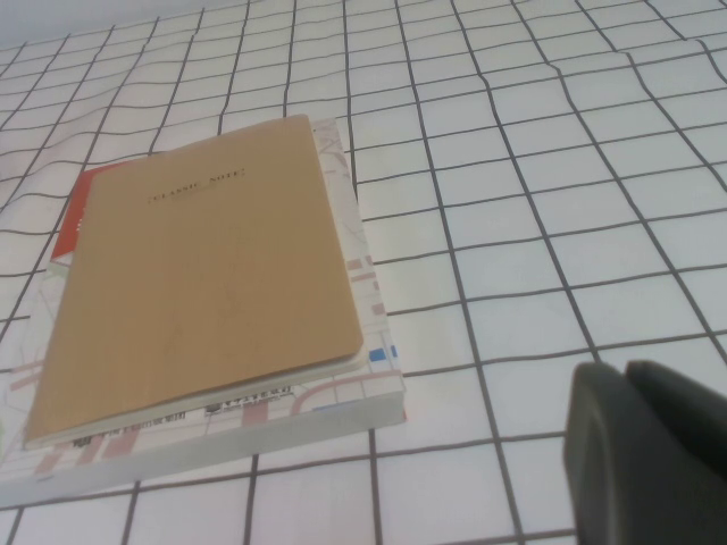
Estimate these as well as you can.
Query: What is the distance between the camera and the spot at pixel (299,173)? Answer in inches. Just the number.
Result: 15.1
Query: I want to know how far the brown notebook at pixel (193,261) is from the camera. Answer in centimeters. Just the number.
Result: 34.3
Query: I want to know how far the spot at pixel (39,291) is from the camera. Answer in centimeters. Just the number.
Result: 36.6
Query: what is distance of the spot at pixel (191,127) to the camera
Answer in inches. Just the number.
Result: 20.0
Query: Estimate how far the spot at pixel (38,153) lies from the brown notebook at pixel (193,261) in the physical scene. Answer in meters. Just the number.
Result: 0.261
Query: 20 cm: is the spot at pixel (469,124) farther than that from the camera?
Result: Yes
